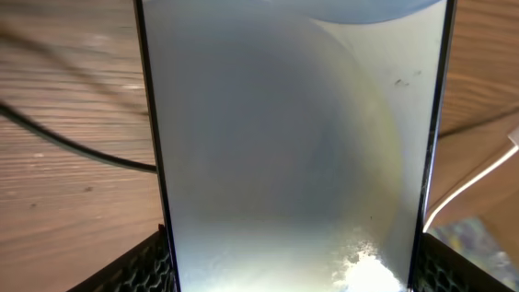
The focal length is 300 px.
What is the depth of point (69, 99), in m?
0.145
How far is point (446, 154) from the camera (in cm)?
37.8
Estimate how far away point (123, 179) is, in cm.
20.3
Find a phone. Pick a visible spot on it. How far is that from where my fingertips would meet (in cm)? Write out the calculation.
Where the fingertips would meet: at (292, 246), depth ~ 9.5 cm
Phone: at (295, 60), depth ~ 7.3 cm
Forward = object depth - fingertip depth = 7.3 - 9.5 = -2.2 cm
Right of the fingertips ~ 0.1 cm
Down from the fingertips ~ -5.3 cm
Total distance = sqrt(forward**2 + right**2 + down**2) = sqrt((-2.2)**2 + 0.1**2 + (-5.3)**2) = 5.7 cm
